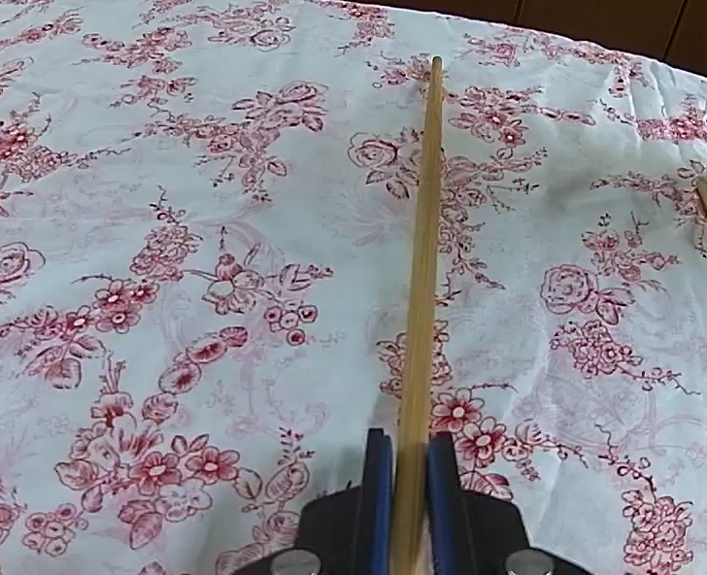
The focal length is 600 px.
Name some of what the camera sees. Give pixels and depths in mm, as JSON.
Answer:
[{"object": "flowered tablecloth", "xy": [21, 305], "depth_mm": 147}, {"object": "long bamboo chopstick", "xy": [423, 256], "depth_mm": 166}]

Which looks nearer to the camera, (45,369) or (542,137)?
(45,369)

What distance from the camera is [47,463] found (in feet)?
0.391

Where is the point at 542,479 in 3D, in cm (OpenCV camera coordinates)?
(4.2, 4.3, 12.5)

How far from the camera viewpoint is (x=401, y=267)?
0.164 metres

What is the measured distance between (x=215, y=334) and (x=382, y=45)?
16.4 centimetres

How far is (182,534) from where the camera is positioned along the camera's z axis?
0.112 m

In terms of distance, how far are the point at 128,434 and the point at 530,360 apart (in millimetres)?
99

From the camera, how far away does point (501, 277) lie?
16.4 cm

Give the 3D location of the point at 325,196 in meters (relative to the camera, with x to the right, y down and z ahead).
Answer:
(-0.009, -0.028, 0.181)

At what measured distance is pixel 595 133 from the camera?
0.714ft

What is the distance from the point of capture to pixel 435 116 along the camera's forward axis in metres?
0.213

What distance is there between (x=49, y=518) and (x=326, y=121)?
0.510 feet

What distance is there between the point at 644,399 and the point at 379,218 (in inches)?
3.59

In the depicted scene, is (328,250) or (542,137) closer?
(328,250)

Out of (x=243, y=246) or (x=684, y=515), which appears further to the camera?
(x=243, y=246)

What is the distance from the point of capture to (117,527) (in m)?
0.112

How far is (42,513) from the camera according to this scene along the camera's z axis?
112mm
